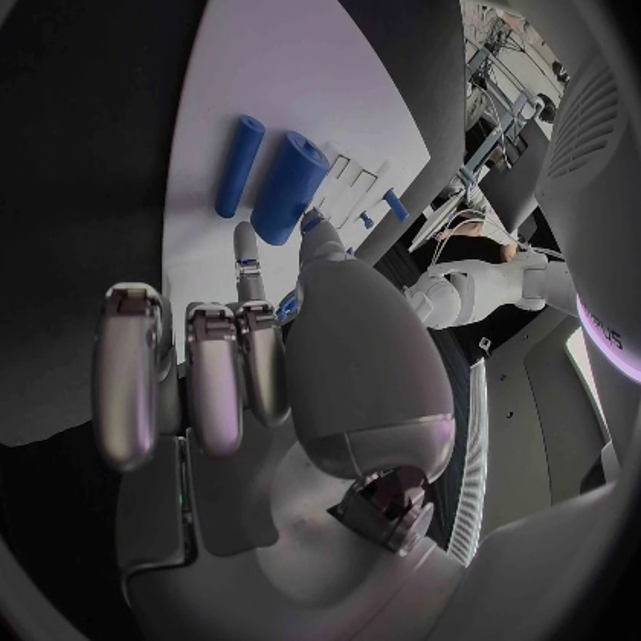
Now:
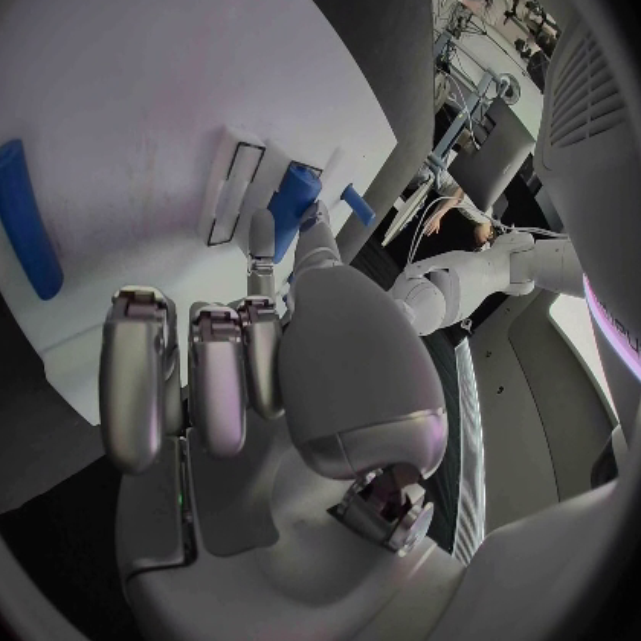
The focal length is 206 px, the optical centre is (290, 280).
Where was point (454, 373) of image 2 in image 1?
[466, 390]
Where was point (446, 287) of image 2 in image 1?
[463, 289]
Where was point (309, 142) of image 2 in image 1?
[369, 156]
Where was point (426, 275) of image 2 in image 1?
[446, 276]
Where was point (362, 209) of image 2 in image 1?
[399, 209]
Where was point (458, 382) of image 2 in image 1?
[470, 399]
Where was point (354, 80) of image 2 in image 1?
[403, 115]
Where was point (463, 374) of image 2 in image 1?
[475, 392]
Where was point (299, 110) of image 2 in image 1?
[368, 135]
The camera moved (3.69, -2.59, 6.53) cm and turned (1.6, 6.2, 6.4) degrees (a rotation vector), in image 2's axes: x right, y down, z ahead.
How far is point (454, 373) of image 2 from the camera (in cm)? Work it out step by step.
Same point in image 1: (466, 390)
Lens distortion: too large to triangulate
Estimated depth ≈ 204.2 cm
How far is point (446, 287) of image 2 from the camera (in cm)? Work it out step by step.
Same point in image 1: (463, 289)
Lens distortion: too large to triangulate
Estimated depth ≈ 31.3 cm
